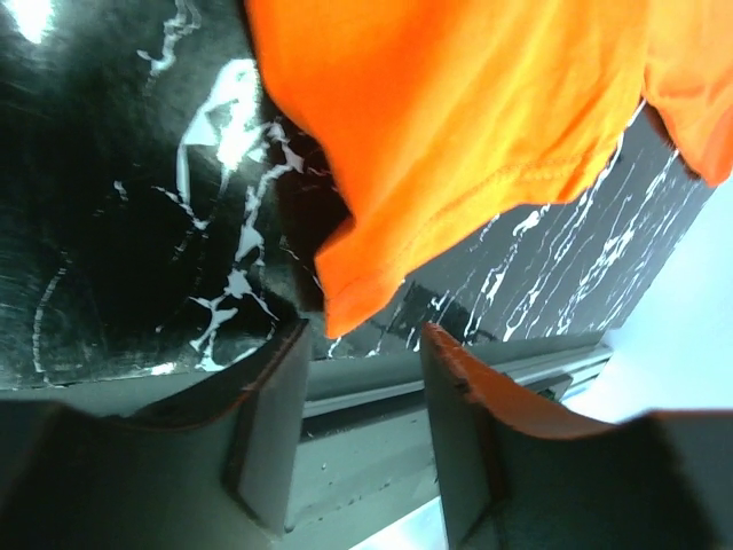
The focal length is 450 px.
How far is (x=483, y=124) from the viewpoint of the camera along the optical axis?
0.483 ft

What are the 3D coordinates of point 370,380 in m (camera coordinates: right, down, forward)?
(0.001, 0.048, 0.210)

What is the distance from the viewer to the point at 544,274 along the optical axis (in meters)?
0.287

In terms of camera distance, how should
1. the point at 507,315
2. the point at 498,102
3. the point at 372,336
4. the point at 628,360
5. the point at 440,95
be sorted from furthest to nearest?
the point at 628,360 > the point at 507,315 > the point at 372,336 > the point at 498,102 > the point at 440,95

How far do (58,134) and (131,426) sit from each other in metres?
0.064

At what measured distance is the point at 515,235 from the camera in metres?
0.227

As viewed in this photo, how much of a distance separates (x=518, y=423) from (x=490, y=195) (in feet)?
0.406

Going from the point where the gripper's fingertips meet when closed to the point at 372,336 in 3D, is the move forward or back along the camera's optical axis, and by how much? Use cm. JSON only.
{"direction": "forward", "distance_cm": 3.6}

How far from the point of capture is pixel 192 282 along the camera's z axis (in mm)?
114

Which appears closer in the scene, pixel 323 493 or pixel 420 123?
pixel 420 123

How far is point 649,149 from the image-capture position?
30.0 centimetres

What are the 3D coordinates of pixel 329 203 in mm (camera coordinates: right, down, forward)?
(-11, -22, 131)

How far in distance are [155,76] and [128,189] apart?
0.023 metres

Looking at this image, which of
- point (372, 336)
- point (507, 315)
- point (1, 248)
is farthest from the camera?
point (507, 315)

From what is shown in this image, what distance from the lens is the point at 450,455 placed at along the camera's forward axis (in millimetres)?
104

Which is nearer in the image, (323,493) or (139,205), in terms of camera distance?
(139,205)

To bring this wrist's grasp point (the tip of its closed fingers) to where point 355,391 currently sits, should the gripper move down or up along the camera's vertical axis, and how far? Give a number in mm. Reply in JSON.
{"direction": "down", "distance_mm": 33}

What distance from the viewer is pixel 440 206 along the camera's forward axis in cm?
15.9

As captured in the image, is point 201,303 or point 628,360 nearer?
point 201,303

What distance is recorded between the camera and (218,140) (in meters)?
0.099

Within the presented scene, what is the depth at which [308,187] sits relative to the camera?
0.123 metres

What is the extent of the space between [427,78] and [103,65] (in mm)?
72

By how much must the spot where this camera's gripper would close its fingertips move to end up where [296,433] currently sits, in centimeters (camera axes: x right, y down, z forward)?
(-2.0, 2.8, -1.3)

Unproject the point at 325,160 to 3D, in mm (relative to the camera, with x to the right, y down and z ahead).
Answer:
(-12, -32, 122)

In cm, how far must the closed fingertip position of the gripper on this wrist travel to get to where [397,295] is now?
3.8

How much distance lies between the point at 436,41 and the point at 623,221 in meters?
0.297

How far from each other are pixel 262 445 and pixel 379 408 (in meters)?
0.144
